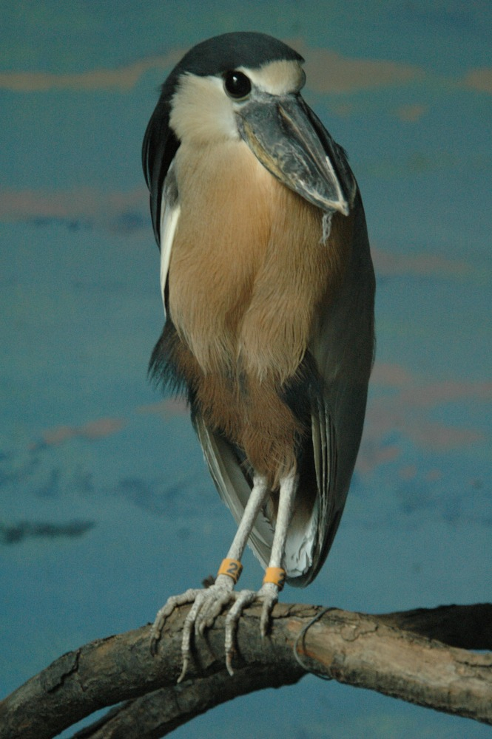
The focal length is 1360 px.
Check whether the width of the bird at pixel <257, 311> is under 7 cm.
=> no
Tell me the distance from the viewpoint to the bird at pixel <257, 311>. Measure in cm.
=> From the lens, the bird at pixel <257, 311> is about 94.6 cm away.
